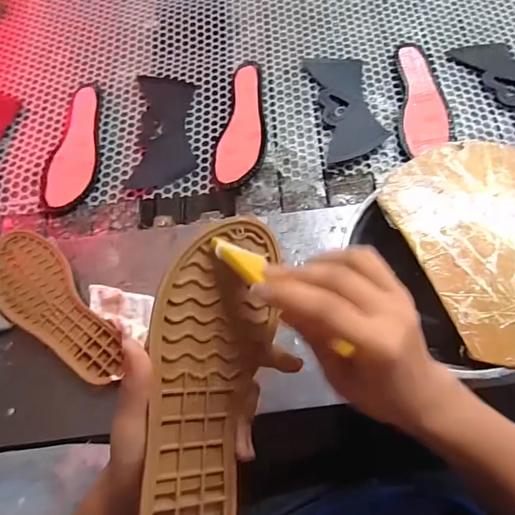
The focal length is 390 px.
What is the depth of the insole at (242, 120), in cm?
58.4
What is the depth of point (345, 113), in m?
0.590
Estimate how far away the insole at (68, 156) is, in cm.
58.7
